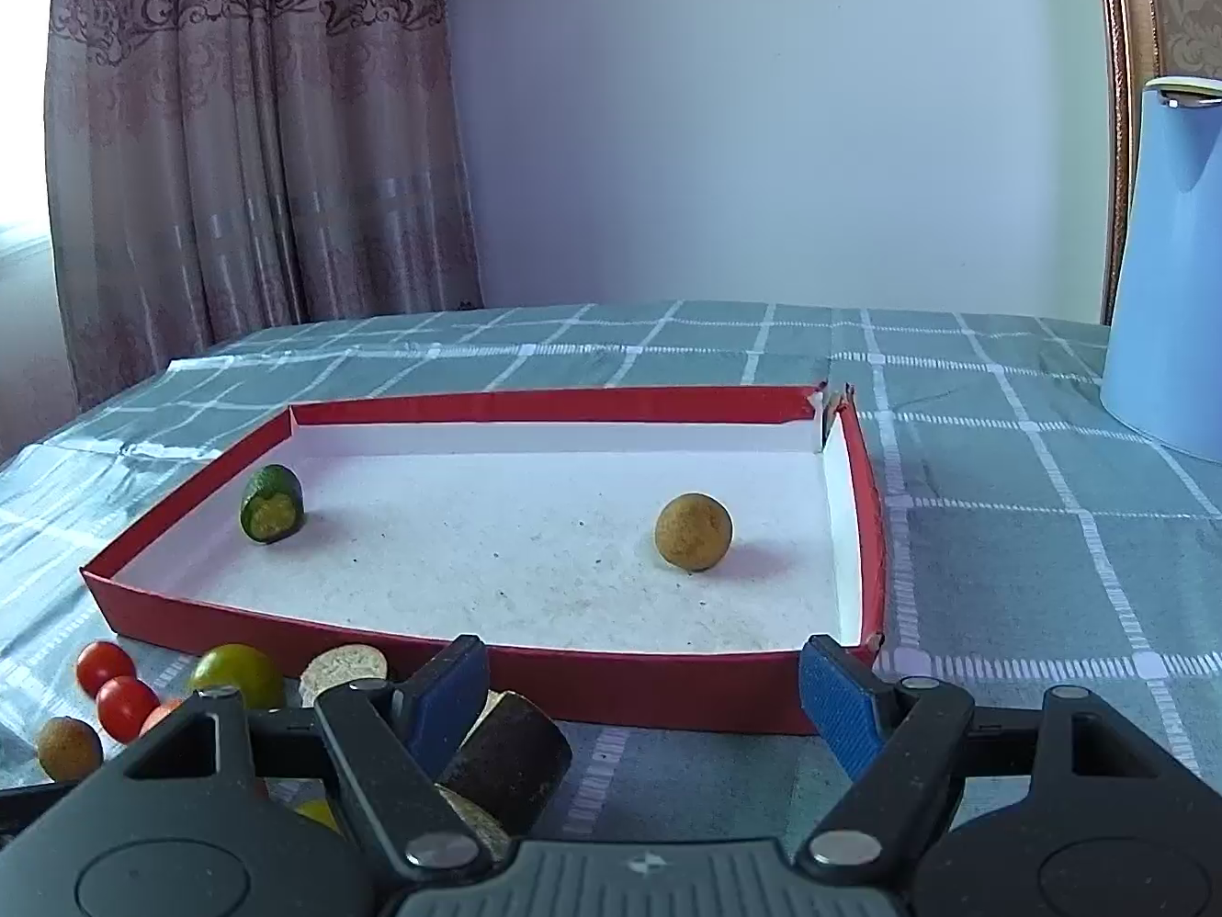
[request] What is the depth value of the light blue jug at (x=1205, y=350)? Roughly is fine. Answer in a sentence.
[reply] Looking through the camera, the light blue jug at (x=1205, y=350) is about 30 centimeters away.
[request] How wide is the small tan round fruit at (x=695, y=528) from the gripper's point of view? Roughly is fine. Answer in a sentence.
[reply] Measured across, the small tan round fruit at (x=695, y=528) comes to 3 centimeters.
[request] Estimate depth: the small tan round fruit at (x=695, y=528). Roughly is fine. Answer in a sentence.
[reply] Seen from the camera, the small tan round fruit at (x=695, y=528) lies at a depth of 25 centimeters.
